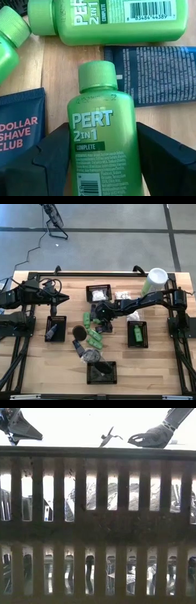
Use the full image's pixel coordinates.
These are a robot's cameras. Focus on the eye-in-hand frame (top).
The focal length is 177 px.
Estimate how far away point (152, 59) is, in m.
0.11
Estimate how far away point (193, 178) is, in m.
0.06
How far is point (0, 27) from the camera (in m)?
0.10
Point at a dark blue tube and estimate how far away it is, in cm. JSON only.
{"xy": [182, 73], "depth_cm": 10.3}
